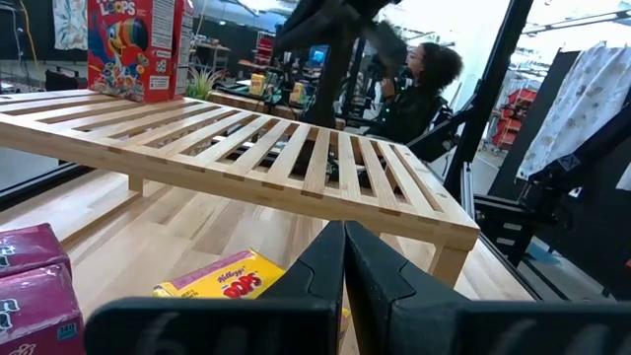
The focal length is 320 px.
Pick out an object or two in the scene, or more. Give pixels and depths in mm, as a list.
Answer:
- yellow box (238,287): 185 mm

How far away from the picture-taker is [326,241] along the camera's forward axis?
86 millimetres

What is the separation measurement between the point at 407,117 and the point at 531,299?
1.697 m

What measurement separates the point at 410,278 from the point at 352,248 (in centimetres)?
2.2

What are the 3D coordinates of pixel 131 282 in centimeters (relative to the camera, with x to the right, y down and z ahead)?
(-19.8, 11.0, 33.8)

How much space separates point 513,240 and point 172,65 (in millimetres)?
915

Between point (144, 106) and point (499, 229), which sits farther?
point (499, 229)

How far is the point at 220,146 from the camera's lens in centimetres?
27.6

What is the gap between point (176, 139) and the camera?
0.282 meters

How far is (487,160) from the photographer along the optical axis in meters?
4.488

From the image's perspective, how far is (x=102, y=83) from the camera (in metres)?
0.355

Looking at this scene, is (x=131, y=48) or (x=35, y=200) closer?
(x=131, y=48)

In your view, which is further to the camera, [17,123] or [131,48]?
[131,48]

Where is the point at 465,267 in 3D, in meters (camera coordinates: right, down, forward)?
(0.237, 0.141, 0.507)

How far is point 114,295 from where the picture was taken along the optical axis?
31.6cm

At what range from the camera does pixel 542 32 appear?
3.992 metres

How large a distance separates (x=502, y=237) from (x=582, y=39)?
4077 millimetres

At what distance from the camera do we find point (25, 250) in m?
0.182
